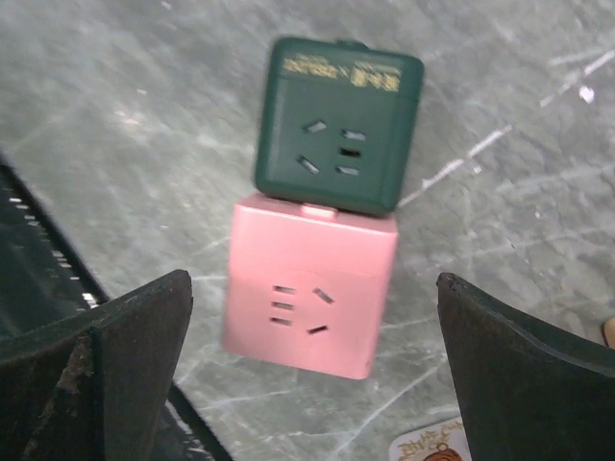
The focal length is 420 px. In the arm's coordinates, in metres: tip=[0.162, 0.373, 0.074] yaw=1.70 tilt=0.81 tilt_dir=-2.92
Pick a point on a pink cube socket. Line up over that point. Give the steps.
Pink cube socket: pixel (310, 261)
Going straight down, the gripper lands at: (312, 280)
Offset right in the picture ≈ -0.001 m
Offset up in the picture ≈ 0.007 m
Picture right, in the arm's axes = (cos(yaw), sin(yaw)) = (cos(1.70), sin(1.70)) = (-0.129, 0.992)
Picture up, in the arm's axes = (-sin(yaw), cos(yaw)) = (-0.992, -0.129)
Move = offset right × picture right + offset up × picture up = -0.001 × (-0.129, 0.992) + 0.007 × (-0.992, -0.129) = (-0.007, -0.002) m
Goal = tip + move = (0.162, 0.373) + (-0.007, -0.002) = (0.155, 0.371) m
Length of the move = √((-0.007)² + (-0.002)²) = 0.007 m
Lined up to begin with (within 0.02 m)? 0.007 < 0.02, so yes
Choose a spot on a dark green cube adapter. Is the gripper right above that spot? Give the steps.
Dark green cube adapter: pixel (342, 95)
Going straight down, the gripper lands at: (312, 280)
Offset right in the picture ≈ 0.010 m
Offset up in the picture ≈ 0.065 m
Picture right, in the arm's axes = (cos(yaw), sin(yaw)) = (cos(1.70), sin(1.70)) = (-0.129, 0.992)
Picture up, in the arm's axes = (-sin(yaw), cos(yaw)) = (-0.992, -0.129)
Move = offset right × picture right + offset up × picture up = 0.010 × (-0.129, 0.992) + 0.065 × (-0.992, -0.129) = (-0.066, 0.002) m
Goal = tip + move = (0.162, 0.373) + (-0.066, 0.002) = (0.096, 0.375) m
Length of the move = √((-0.066)² + 0.002²) = 0.066 m
Lined up (within 0.02 m)? 0.066 ≥ 0.02, so no
